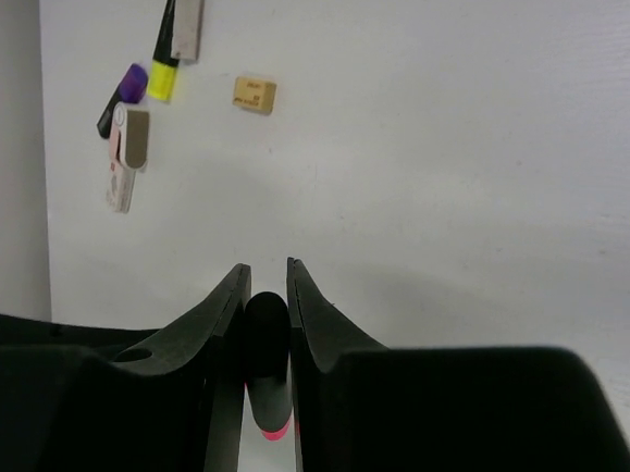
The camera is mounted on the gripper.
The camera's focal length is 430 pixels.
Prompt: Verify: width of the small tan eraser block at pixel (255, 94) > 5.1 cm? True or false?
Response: false

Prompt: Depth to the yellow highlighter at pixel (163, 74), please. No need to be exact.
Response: Its depth is about 39 cm.

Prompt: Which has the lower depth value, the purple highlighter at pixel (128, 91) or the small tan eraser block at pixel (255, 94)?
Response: The small tan eraser block is the nearer one.

